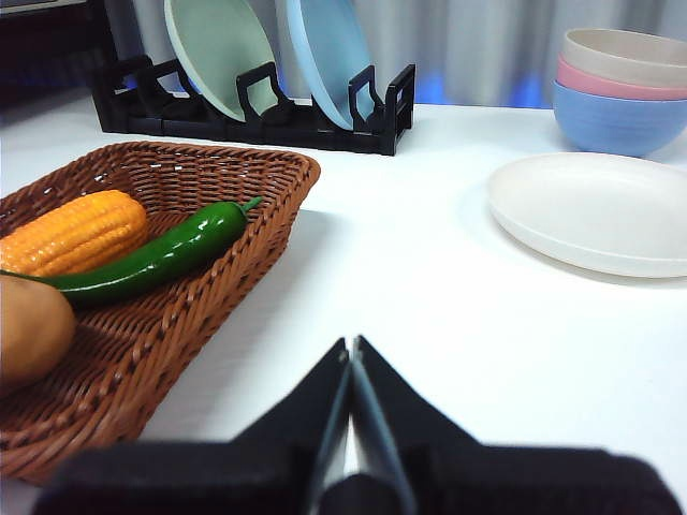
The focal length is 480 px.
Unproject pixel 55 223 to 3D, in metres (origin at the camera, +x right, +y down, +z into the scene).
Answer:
(-0.182, -0.020, 0.299)

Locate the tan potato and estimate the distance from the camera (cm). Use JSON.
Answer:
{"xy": [31, 327], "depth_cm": 22.6}

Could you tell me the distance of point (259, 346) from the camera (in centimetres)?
29.1

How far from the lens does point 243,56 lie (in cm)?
64.5

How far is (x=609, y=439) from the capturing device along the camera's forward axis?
0.762 feet

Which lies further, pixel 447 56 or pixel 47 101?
pixel 47 101

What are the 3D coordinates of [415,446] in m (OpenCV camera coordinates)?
(0.009, 0.027, 0.068)

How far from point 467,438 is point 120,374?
0.500 ft

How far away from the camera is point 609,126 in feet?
1.606

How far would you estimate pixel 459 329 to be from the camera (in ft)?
0.985

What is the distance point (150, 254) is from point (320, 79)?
0.280 m

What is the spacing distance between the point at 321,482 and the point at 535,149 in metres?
0.554

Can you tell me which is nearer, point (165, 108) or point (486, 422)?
point (486, 422)

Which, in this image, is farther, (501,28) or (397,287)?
(501,28)

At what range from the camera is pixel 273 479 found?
5.3 cm

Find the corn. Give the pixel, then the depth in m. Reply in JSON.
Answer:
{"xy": [74, 232], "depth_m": 0.300}

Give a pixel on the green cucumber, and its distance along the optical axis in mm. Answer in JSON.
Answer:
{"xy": [162, 256], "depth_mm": 310}

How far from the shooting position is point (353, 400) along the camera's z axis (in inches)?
4.55

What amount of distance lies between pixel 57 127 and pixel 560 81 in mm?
646

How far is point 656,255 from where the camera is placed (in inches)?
14.21
